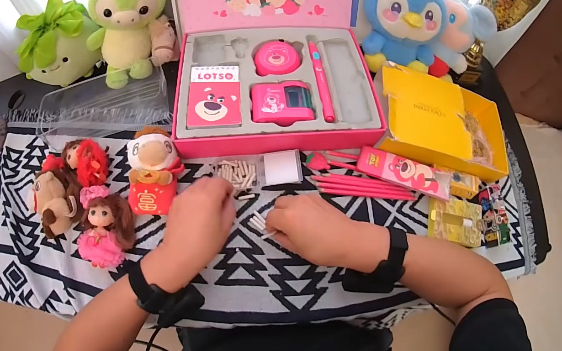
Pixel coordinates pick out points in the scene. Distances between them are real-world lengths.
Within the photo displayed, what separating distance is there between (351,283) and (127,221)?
1.090 ft

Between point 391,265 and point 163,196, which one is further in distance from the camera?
point 163,196

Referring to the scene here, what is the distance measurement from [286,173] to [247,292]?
0.18 metres

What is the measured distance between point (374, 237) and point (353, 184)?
142mm

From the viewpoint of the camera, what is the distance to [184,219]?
309 millimetres

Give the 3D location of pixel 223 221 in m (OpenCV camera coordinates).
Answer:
(-0.072, 0.058, 0.342)

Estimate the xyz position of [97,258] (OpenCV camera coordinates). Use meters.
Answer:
(-0.257, 0.120, 0.324)

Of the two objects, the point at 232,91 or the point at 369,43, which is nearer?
the point at 232,91

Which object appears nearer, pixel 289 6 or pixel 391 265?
pixel 391 265

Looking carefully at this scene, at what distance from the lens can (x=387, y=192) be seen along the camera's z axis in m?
0.44

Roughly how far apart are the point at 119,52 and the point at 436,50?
61.9 centimetres

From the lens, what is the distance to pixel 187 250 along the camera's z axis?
0.30 meters

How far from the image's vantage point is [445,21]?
40.0 centimetres

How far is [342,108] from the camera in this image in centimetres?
43.0

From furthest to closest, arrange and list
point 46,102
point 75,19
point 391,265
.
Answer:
point 46,102
point 75,19
point 391,265

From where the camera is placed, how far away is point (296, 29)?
469mm

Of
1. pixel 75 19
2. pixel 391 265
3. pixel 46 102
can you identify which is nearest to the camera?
pixel 391 265

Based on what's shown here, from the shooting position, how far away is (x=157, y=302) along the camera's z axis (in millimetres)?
293

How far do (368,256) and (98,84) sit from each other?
0.57 meters

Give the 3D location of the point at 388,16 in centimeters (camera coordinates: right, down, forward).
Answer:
(19.1, -27.3, 40.4)

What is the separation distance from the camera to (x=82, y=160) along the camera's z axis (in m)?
0.37

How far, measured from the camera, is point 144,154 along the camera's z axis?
359 mm

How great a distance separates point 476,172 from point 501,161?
0.09m
